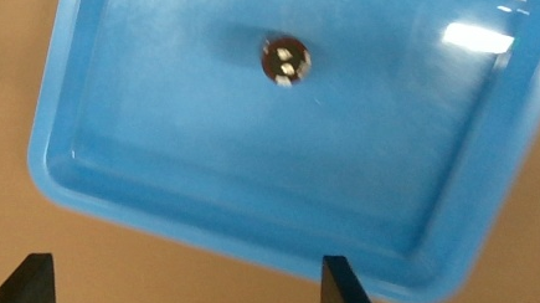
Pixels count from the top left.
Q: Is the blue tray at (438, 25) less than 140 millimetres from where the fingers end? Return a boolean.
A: False
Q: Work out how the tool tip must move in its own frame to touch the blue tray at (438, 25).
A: Right by 167 millimetres; up by 101 millimetres; forward by 186 millimetres
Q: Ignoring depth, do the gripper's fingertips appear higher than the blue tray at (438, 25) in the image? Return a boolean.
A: False
